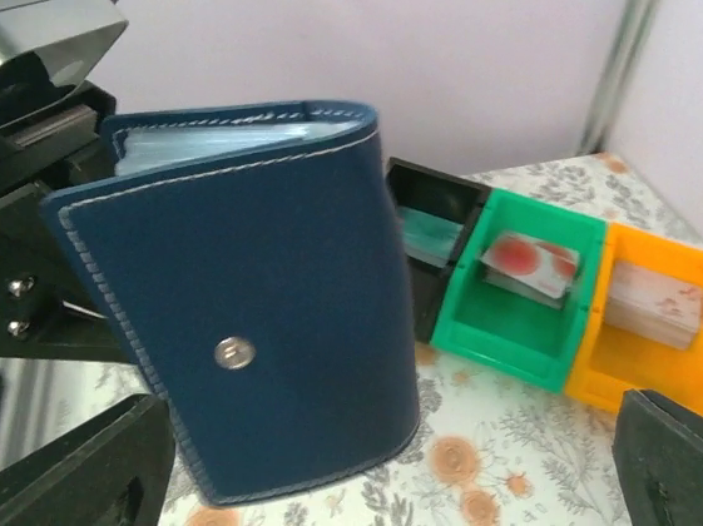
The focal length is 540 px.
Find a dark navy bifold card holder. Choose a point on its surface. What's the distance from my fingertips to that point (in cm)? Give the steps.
Where the fingertips would meet: at (397, 421), depth ≈ 9.5 cm
Dark navy bifold card holder: at (234, 251), depth ≈ 11.5 cm
Forward = object depth - fingertip depth = 11.5 - 9.5 = 2.0 cm
Right of the fingertips ≈ -3.4 cm
Down from the fingertips ≈ -2.9 cm
Distance = √(forward² + right² + down²) = √(2.0² + (-3.4)² + (-2.9)²) = 4.9 cm
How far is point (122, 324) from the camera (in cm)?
12.1
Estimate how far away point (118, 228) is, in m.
0.110
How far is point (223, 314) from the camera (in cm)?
12.2
